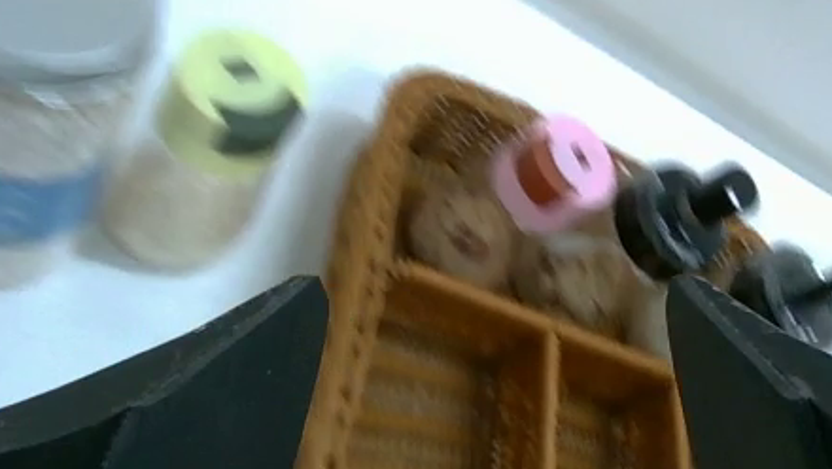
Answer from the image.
**Does the TCP fall short of the grey-lidded bottle at pixel (31, 87) after 0.03 m along its heading? (Y/N)**
Y

**My fingers vs the yellow-green-capped bottle at pixel (216, 144): how far apart, left to right?**
left by 0.099 m

**How far does the TCP still need to travel forward to reach the level of the yellow-green-capped bottle at pixel (216, 144)?**
0.097 m

**Left or right: which way must the jaws travel to line up with the grey-lidded bottle at pixel (31, 87)?**
left

